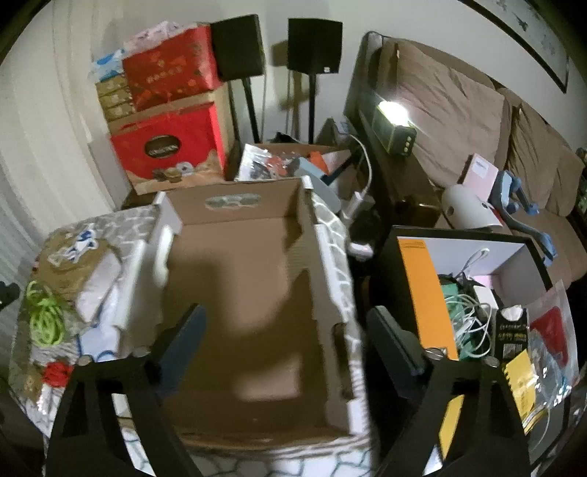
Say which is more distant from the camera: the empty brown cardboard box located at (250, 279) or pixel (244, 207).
pixel (244, 207)
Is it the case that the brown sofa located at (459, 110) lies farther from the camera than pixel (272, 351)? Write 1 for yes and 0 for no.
1
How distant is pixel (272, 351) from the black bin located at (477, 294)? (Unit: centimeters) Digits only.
27.3
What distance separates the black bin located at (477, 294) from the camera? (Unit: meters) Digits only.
0.220
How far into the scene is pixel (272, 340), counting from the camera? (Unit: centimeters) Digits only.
18.8
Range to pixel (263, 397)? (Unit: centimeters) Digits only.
15.4
